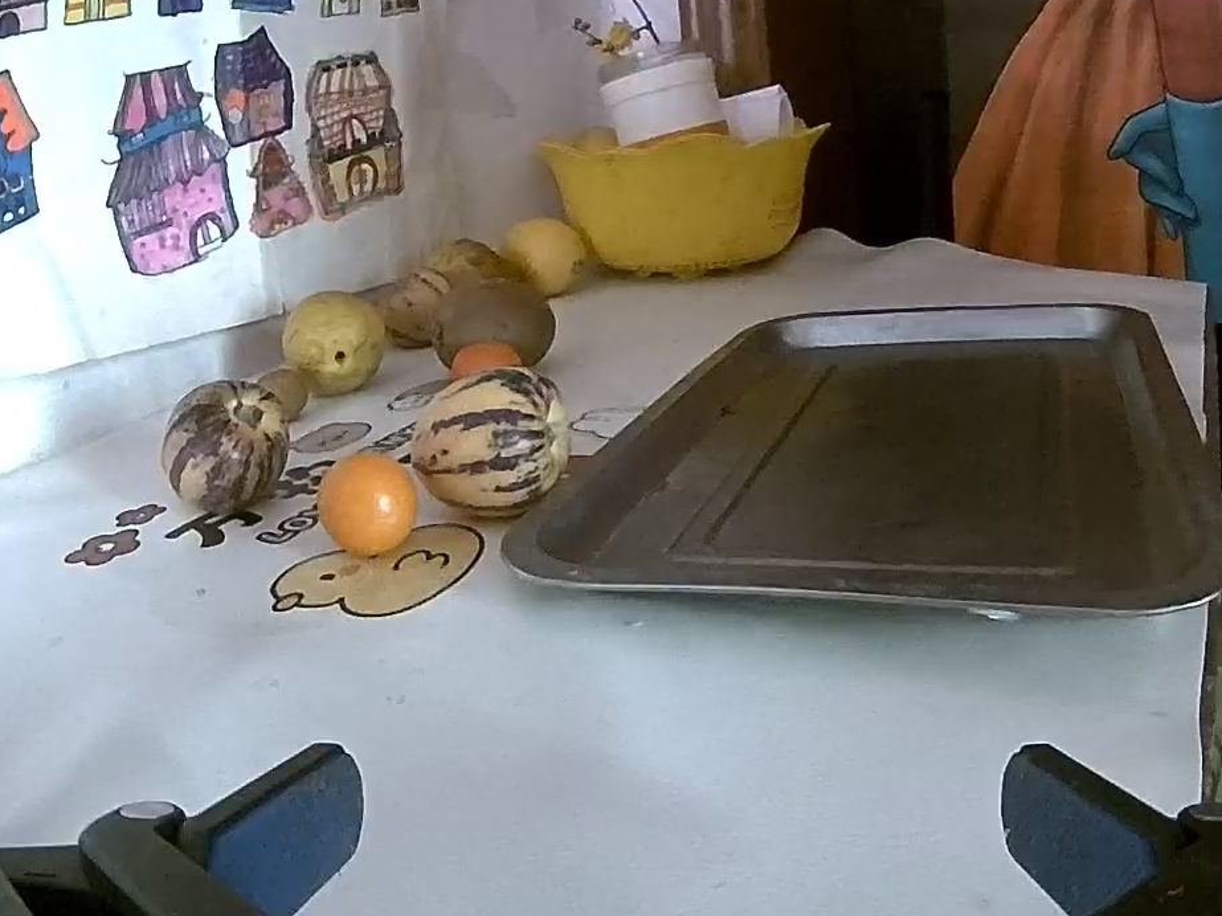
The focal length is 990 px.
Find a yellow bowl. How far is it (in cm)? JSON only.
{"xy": [687, 203], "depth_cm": 63.8}
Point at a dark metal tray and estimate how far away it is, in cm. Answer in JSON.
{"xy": [997, 459], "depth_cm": 33.8}
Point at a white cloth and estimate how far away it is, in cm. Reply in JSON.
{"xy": [637, 806], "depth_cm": 19.6}
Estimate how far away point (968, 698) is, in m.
0.220
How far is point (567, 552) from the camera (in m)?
0.293
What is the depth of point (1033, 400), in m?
0.388
